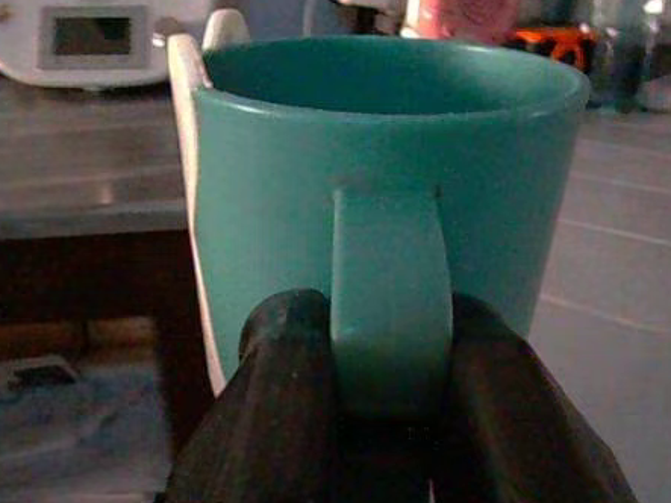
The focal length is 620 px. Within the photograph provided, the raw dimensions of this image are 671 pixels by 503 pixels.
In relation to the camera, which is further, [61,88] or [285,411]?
[61,88]

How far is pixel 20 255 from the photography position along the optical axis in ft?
1.302

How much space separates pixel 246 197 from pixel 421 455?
0.161ft

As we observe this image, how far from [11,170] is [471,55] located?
1.367 feet

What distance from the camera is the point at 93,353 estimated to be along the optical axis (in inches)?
39.46

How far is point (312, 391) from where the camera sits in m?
0.067

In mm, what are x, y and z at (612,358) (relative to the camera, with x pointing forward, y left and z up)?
(239, -108, -42)

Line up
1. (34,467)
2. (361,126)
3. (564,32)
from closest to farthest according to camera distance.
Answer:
(361,126) → (564,32) → (34,467)

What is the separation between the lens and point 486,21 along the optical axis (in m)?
0.676

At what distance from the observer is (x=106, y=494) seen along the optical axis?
0.785 m

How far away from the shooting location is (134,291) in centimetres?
43.0

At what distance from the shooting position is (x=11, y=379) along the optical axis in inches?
36.74

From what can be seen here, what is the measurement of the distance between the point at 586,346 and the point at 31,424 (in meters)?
0.848

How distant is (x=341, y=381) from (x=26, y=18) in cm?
79.5

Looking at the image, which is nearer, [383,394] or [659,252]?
[383,394]

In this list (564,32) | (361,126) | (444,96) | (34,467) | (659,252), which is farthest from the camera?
(34,467)

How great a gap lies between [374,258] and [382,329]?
0.036ft

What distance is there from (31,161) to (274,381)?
19.38 inches

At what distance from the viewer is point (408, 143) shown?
0.087 metres

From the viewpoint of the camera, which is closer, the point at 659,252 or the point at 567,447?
the point at 567,447

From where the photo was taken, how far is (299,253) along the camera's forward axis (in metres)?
0.099

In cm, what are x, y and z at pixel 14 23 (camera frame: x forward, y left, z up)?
(71.9, 37.3, 26.4)

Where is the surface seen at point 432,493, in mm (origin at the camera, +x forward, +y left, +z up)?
(81, -13, -32)
